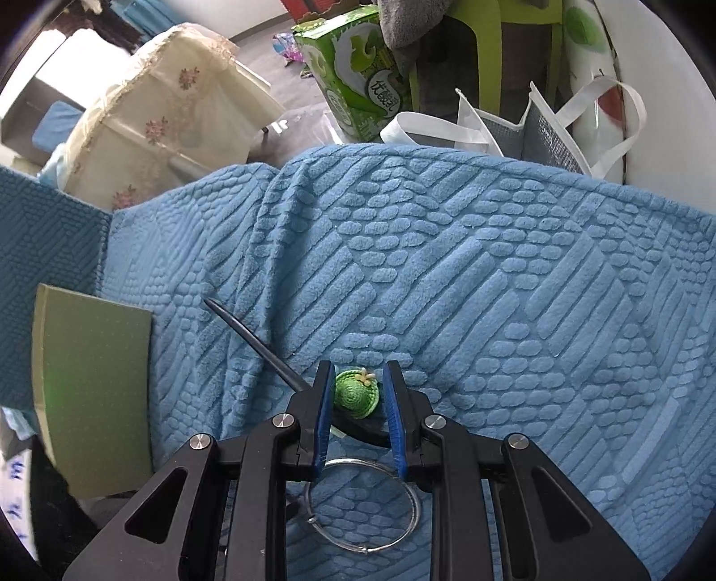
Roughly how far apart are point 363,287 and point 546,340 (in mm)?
100

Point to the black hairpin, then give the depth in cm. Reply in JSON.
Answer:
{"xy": [255, 341], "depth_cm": 14.3}

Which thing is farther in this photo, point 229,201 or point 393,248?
point 229,201

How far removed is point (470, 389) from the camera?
0.117 m

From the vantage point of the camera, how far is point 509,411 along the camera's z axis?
11.2 centimetres

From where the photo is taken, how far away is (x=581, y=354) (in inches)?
4.12

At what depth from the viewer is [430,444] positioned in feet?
0.238

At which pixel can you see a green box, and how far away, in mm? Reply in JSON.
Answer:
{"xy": [358, 85], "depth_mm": 478}

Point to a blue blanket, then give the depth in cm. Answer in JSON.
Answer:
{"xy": [469, 277], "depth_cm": 12.8}

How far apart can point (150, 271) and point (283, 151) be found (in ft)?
2.313

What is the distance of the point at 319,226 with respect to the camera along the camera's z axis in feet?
0.514

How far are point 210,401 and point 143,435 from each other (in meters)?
0.118

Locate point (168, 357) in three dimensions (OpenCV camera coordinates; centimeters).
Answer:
(-15.2, 4.8, 18.2)

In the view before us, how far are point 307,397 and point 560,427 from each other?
12.8 cm

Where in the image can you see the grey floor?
(261, 56)

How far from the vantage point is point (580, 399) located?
0.328 feet

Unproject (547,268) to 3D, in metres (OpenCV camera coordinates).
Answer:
(0.100, -0.016, 0.118)

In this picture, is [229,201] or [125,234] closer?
[229,201]

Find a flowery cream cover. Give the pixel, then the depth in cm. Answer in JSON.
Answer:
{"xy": [166, 128], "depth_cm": 37.6}

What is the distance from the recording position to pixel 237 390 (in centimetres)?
14.9

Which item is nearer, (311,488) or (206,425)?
(311,488)

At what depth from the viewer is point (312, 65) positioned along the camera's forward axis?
1.457 feet

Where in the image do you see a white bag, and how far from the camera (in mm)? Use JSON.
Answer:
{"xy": [528, 128], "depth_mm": 284}
